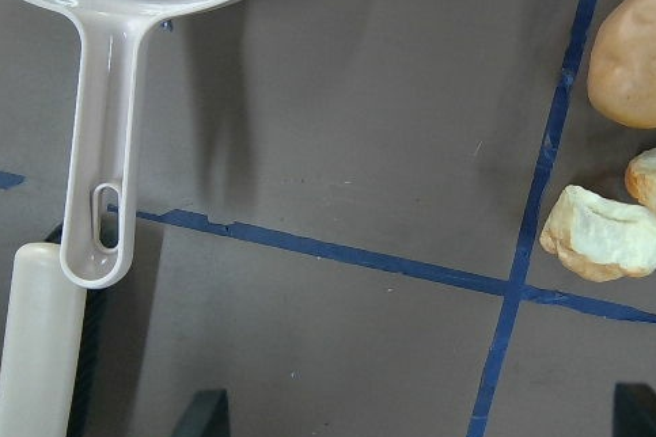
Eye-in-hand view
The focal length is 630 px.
Query: How distant is the handle at (102, 174) from the gripper fingertips?
Result: Distance is 197 mm.
